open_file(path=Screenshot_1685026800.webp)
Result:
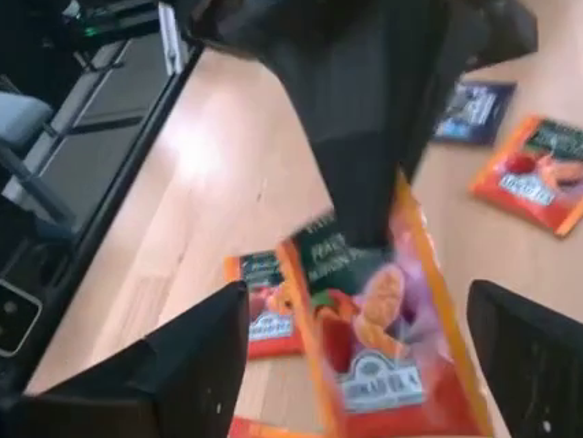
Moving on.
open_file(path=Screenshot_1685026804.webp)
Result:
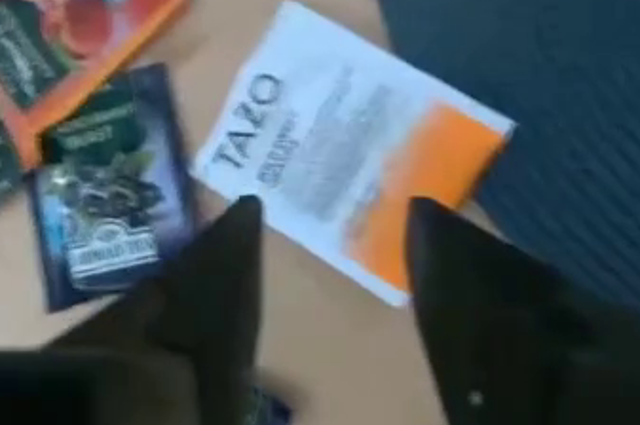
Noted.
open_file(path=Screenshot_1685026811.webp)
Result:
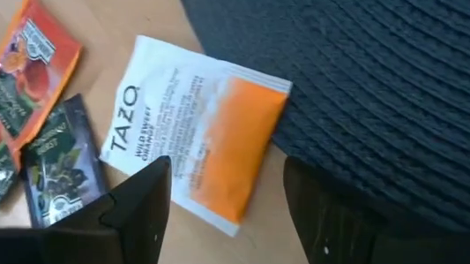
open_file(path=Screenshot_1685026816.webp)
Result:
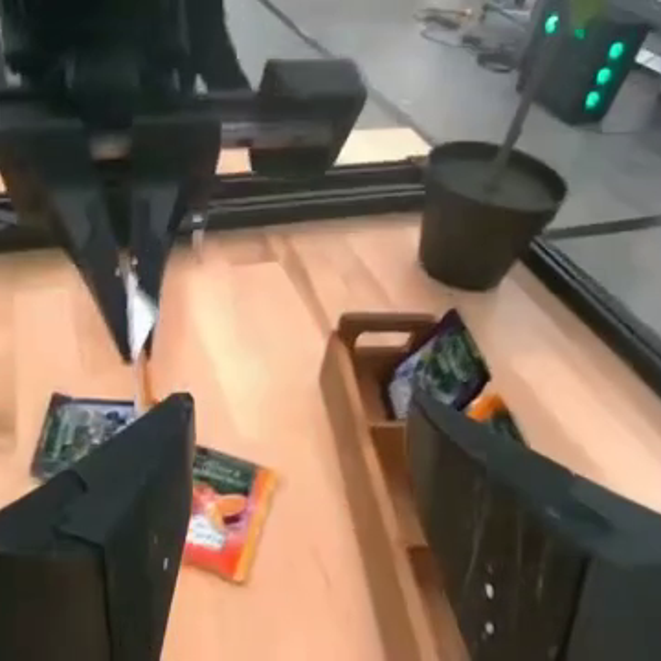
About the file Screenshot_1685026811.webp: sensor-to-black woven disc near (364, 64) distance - 9.8 cm.
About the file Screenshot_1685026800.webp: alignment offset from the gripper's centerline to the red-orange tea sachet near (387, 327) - Right 1.2 cm; down 1.8 cm.
